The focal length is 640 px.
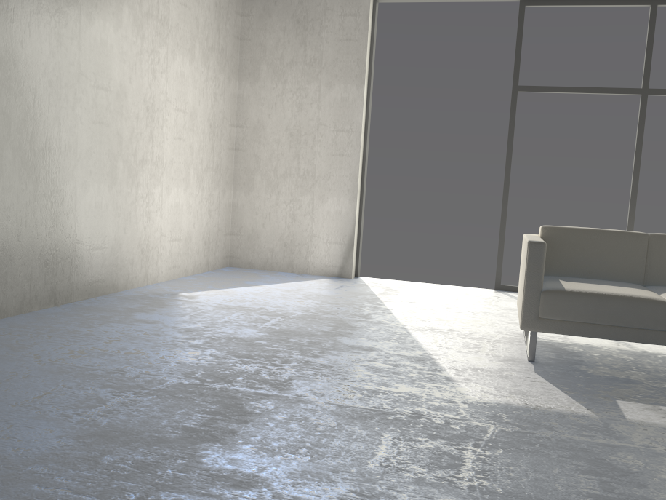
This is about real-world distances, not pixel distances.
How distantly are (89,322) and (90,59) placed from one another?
1.61m

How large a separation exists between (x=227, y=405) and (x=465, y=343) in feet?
5.37

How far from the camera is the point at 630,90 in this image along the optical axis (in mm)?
5252

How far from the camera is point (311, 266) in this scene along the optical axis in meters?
5.89

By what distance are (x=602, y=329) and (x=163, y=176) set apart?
10.6 feet

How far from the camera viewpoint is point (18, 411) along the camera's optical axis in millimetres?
2076

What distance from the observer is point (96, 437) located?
6.27ft

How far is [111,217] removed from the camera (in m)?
4.22

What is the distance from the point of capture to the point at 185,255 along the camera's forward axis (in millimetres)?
5256

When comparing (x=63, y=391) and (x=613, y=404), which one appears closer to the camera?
(x=63, y=391)

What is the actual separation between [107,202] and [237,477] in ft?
9.45

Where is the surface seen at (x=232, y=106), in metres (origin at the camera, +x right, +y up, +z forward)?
(-0.92, 1.30, 5.88)

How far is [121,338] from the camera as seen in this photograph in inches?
123

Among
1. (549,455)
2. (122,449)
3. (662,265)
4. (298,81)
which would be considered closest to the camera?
(122,449)

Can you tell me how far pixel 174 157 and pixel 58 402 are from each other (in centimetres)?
303

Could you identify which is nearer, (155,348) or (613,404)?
(613,404)

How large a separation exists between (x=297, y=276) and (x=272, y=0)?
249cm

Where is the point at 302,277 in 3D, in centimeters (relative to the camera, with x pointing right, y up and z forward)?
(-27, -24, 568)

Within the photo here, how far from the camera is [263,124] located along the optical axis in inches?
233

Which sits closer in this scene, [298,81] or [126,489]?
[126,489]

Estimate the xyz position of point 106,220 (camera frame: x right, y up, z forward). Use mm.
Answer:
(-1458, 187, 4171)

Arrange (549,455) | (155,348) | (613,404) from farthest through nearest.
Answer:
(155,348) > (613,404) > (549,455)

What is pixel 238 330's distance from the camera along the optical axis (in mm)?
3447
